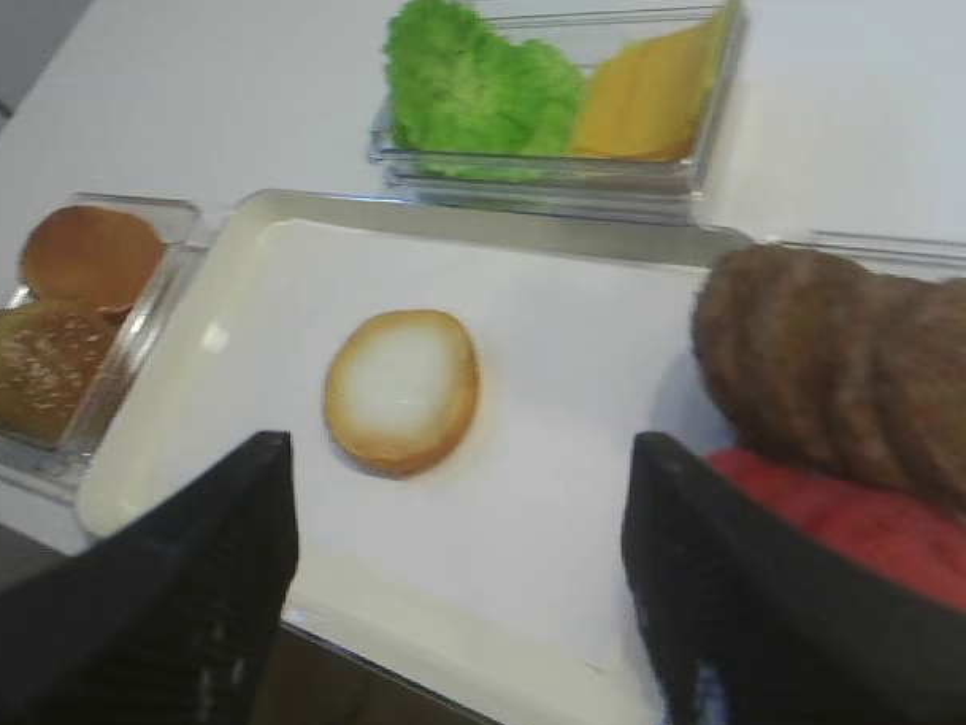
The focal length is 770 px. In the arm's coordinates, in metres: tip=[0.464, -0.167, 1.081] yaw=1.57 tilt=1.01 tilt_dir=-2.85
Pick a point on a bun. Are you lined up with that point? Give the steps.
Bun: pixel (403, 376)
Spot straight below the gripper: (707, 696)
Error right in the picture ~ -0.133 m
Error up in the picture ~ 0.163 m
Picture right, in the arm's axes = (cos(yaw), sin(yaw)) = (cos(1.57), sin(1.57)) = (0.001, 1.000)
Picture up, in the arm's axes = (-sin(yaw), cos(yaw)) = (-1.000, 0.001)
Move = error right * picture right + error up * picture up = -0.133 * (0.001, 1.000) + 0.163 * (-1.000, 0.001) = (-0.163, -0.133) m
Goal = tip + move = (0.464, -0.167) + (-0.163, -0.133) = (0.301, -0.300) m
Length of the move = sqrt((-0.163)**2 + (-0.133)**2) = 0.210 m
Lined up (within 0.02 m)? 0.210 >= 0.02, so no
